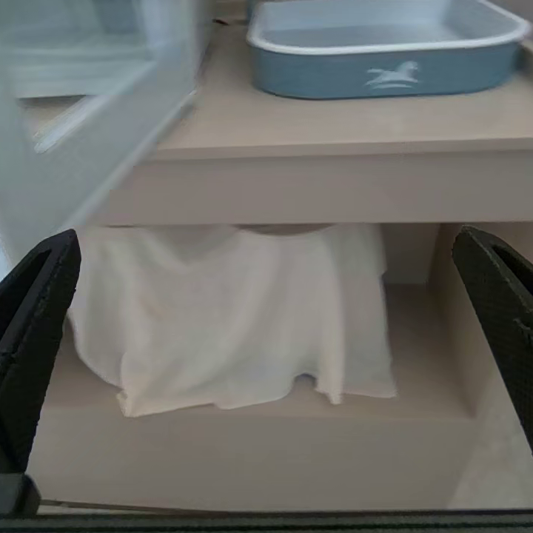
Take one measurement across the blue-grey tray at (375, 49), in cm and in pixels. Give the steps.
Physical size ~ 32.3 cm
Edges: (250, 49), (520, 49)
Size in pixels = 520 - 250 = 270 px
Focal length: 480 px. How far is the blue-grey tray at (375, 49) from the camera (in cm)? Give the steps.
Distance = focal length * physical size / size in pixels = 480 * 32.3 / 270 = 57.4 cm
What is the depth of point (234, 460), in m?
0.921
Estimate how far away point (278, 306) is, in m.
0.756
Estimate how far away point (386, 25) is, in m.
0.830
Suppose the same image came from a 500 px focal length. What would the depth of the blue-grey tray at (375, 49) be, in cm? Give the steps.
Distance = focal length * physical size / size in pixels = 500 * 32.3 / 270 = 59.8 cm
